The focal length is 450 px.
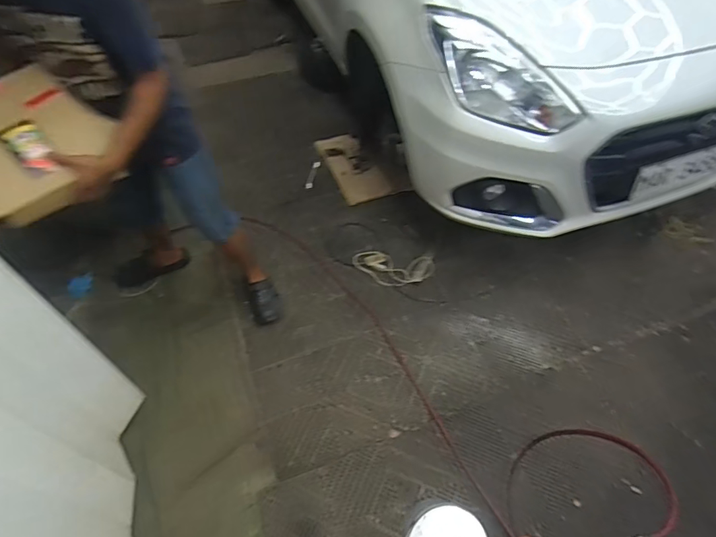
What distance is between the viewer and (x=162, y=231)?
203.1 cm

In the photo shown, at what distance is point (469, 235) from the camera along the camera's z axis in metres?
2.001

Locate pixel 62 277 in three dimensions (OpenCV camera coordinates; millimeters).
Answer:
(-1248, 38, 2054)

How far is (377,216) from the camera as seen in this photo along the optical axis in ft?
6.943

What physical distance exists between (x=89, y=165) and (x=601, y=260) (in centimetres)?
185.1

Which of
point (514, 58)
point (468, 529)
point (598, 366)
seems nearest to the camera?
point (468, 529)

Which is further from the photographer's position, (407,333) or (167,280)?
(167,280)

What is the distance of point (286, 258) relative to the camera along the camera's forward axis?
1985mm

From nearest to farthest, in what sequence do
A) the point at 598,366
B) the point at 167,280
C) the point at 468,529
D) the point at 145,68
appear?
the point at 468,529, the point at 145,68, the point at 598,366, the point at 167,280

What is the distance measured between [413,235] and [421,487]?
3.422 feet

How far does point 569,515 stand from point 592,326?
787mm

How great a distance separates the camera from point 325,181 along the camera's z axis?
2261 millimetres

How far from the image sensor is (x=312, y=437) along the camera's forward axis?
153.2cm

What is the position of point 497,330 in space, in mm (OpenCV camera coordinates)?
(552, 246, 1752)

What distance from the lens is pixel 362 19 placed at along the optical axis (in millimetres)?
1561

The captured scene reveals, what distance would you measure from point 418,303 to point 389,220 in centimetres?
44.9

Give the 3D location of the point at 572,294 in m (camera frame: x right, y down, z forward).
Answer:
(0.909, 0.111, 1.850)

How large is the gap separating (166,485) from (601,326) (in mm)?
1705

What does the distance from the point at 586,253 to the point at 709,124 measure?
0.700 m

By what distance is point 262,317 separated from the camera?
176.6 centimetres

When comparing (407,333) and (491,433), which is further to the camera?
(407,333)

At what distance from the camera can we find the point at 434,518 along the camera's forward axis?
1.412ft

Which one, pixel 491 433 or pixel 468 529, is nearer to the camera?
pixel 468 529
